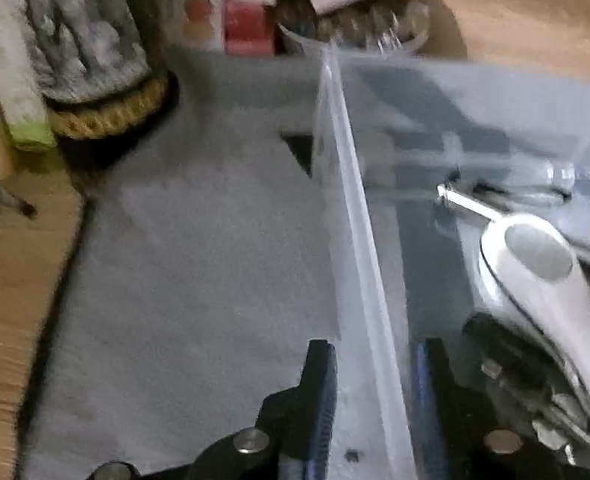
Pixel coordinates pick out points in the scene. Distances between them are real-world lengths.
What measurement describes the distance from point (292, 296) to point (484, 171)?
132mm

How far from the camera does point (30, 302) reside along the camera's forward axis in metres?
0.206

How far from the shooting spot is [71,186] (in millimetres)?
252

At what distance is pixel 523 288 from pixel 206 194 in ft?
0.525

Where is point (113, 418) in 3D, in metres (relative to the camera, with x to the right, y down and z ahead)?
(-0.076, 0.071, 0.166)

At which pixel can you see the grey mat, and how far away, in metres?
(199,295), 0.202 metres

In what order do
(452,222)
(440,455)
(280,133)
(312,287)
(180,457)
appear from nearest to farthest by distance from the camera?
(440,455) < (180,457) < (312,287) < (452,222) < (280,133)

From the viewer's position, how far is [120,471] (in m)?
0.073

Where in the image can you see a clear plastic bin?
(527, 108)

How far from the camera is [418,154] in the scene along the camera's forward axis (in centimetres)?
23.1

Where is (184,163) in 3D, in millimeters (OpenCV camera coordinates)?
(-60, -41, 240)

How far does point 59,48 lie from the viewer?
16.6 cm

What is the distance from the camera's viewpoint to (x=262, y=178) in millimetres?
243

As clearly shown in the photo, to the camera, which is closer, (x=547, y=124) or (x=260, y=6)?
(x=547, y=124)

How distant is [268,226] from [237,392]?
84 mm

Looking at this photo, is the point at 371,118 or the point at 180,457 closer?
the point at 180,457

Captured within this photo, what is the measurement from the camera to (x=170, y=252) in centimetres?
21.4

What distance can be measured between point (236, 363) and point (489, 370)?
106 millimetres

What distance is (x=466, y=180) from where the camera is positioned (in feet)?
0.779
